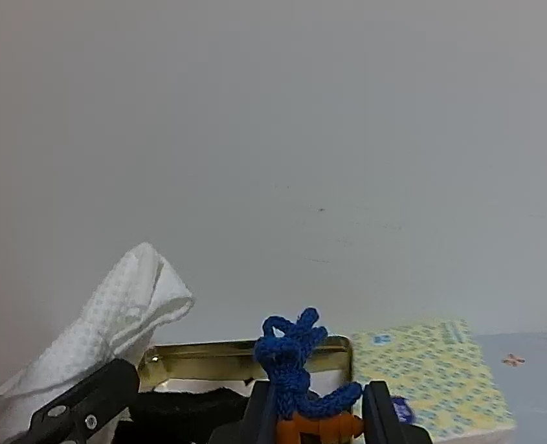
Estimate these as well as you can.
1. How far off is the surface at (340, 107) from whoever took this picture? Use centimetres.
Maybe 30.1 centimetres.
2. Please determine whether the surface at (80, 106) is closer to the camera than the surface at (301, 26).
no
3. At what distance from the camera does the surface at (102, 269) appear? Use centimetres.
Estimated at 44.6 centimetres.
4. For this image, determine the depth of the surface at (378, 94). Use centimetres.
The camera is 28.7 centimetres from the surface at (378, 94).
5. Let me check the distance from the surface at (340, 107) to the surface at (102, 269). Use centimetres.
32.7 centimetres or so.
